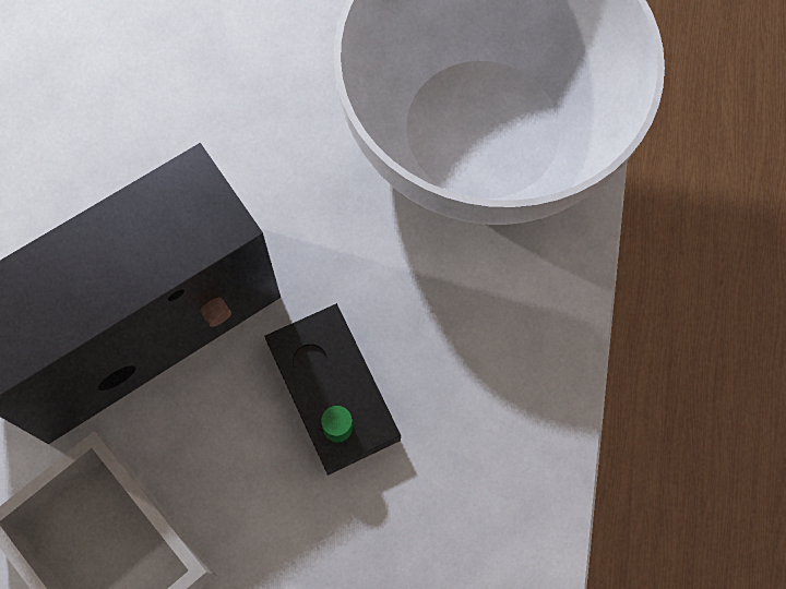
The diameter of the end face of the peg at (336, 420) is 20 millimetres.
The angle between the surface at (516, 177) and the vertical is 90 degrees.
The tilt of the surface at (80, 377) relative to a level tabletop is 90 degrees.
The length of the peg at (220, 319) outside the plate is 12 millimetres.
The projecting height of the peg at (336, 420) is 24 millimetres.
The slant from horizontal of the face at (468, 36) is 49 degrees.
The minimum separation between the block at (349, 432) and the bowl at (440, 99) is 91 millimetres.
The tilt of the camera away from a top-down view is 18 degrees.
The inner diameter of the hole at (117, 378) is 28 millimetres.
